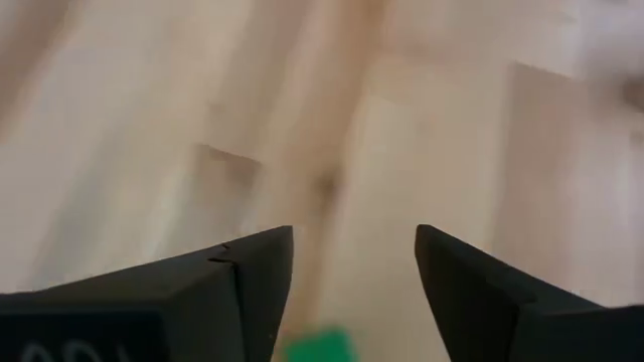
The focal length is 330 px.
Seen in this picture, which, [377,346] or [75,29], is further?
[75,29]

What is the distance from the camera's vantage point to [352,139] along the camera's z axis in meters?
0.185

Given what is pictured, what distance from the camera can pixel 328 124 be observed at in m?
0.186

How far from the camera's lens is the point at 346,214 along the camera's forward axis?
17.3 centimetres

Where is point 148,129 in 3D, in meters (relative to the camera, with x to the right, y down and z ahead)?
(-0.094, -0.029, 0.173)

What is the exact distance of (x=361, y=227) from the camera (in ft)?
0.566

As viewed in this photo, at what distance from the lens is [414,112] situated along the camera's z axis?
19.4 centimetres

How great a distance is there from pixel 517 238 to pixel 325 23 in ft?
0.561

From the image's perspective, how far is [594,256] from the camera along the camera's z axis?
18.4 cm

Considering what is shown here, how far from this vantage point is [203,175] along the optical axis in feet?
0.557

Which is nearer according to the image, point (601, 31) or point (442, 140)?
point (442, 140)

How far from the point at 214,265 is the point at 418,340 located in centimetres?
13.3

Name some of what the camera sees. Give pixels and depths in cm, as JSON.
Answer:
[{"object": "small green block", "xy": [317, 346], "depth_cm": 15.3}]

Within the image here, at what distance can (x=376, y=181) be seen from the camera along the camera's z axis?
0.591ft

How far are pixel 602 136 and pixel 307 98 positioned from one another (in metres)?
0.189

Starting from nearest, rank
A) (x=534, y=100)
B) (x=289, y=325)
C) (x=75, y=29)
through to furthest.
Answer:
1. (x=289, y=325)
2. (x=75, y=29)
3. (x=534, y=100)

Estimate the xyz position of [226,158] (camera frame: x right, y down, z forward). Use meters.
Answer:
(-0.052, -0.014, 0.174)
